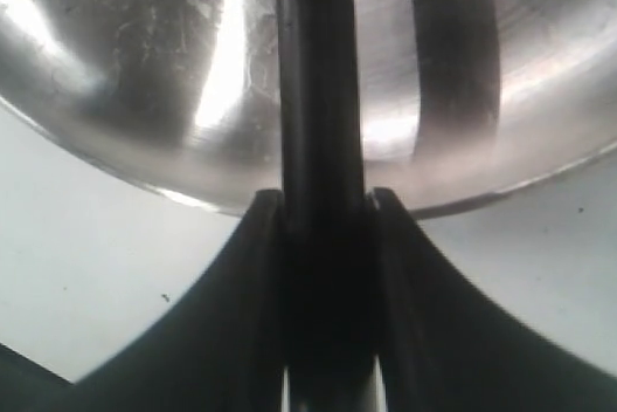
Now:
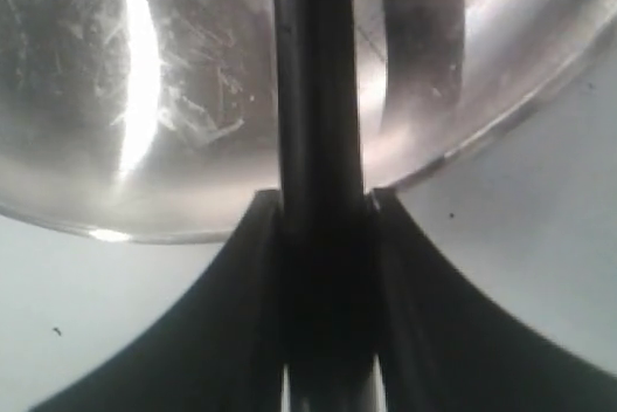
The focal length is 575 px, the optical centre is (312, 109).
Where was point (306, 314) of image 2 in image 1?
moved
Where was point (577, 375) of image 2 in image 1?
on the gripper
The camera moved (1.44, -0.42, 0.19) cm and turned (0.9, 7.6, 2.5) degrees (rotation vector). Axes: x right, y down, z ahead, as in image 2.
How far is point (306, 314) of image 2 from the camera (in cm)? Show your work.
In image 1: it moved, so can't triangulate
Estimated depth ≈ 10.0 cm
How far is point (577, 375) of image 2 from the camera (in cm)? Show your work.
In image 1: it moves with the camera, so can't triangulate
Estimated depth ≈ 6.3 cm
